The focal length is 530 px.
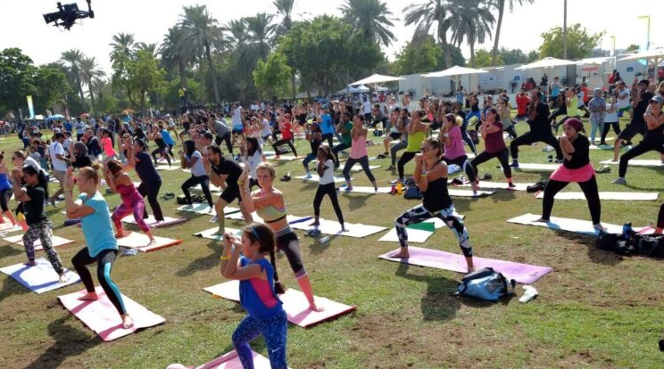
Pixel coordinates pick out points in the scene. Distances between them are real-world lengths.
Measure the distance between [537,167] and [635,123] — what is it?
2385mm

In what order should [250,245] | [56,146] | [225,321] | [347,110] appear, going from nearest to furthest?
[250,245] < [225,321] < [56,146] < [347,110]

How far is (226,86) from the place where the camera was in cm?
7130

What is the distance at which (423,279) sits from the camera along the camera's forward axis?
6.92m

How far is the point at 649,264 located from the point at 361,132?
7.11 m

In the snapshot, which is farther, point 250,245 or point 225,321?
point 225,321

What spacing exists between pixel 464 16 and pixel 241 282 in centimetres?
4982

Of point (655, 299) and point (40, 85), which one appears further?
point (40, 85)

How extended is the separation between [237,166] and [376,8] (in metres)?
50.3

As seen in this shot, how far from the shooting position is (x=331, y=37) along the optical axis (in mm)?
53299

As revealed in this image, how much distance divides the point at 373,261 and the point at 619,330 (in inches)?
137

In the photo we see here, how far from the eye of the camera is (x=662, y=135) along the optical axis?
33.9ft

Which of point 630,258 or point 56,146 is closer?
point 630,258

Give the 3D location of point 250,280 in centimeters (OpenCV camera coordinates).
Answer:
(-63, 74, 407)

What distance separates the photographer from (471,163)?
38.7 feet

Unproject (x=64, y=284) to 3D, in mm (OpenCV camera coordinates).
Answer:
(-3978, 1494, 7798)

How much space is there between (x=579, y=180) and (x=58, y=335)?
7479 millimetres

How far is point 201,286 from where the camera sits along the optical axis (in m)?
7.41

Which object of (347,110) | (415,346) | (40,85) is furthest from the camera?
(40,85)

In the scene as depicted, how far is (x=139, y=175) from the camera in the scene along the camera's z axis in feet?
35.0

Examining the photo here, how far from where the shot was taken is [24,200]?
7.74 meters

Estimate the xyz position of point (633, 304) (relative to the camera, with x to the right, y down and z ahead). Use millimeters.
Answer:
(3210, 1280, 5647)

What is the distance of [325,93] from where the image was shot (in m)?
58.7
